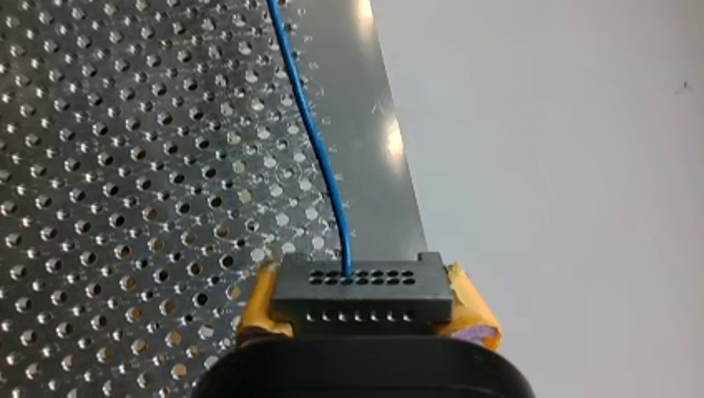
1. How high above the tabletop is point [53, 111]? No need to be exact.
0 millimetres
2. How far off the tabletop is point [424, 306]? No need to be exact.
223 millimetres
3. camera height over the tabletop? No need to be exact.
335 millimetres
